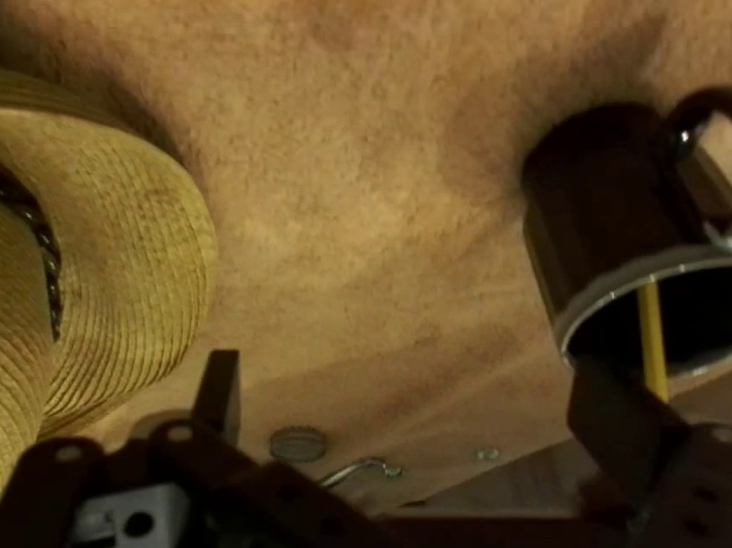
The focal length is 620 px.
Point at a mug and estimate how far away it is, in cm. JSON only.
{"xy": [639, 217], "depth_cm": 20.1}
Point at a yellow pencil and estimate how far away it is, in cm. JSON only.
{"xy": [654, 367], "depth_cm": 20.6}
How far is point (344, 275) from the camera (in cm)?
31.8
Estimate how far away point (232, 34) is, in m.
0.21
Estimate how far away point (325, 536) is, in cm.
8.2
